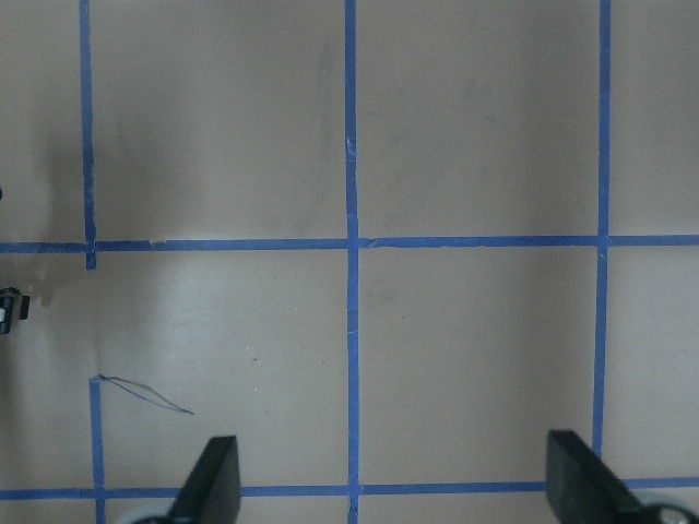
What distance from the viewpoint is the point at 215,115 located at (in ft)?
1.54

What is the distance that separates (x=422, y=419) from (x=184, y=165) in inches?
13.01

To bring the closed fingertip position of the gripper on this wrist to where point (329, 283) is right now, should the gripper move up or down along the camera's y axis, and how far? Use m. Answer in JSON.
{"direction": "up", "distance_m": 0.037}

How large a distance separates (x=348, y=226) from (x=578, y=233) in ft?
0.71

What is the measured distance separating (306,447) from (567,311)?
283 mm

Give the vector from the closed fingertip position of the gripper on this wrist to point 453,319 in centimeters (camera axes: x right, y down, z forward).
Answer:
(8.6, -0.3, 32.6)

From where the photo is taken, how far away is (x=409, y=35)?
18.41 inches

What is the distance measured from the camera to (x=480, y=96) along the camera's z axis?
472mm

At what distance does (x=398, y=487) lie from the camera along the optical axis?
1.626 ft

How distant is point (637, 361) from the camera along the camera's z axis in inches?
19.36

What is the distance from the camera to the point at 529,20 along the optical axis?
469 mm

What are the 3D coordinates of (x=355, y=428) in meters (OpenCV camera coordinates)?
(0.004, 0.161, 0.491)

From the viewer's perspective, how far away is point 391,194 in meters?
0.48

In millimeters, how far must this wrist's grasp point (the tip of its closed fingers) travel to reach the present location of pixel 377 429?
348

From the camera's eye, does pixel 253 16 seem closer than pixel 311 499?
Yes

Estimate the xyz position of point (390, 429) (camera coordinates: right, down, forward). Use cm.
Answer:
(3.7, 16.2, 49.2)

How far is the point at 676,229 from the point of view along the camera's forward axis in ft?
1.59

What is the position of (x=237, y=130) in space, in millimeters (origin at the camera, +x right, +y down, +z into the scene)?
(-106, -122, 471)

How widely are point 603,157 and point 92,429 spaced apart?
0.55m

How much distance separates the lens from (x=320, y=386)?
48.8 cm

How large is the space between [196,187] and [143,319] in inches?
5.30

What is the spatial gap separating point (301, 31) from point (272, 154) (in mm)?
115

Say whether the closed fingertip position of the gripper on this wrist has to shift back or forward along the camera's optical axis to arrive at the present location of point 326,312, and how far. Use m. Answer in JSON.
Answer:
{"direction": "forward", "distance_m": 0.323}
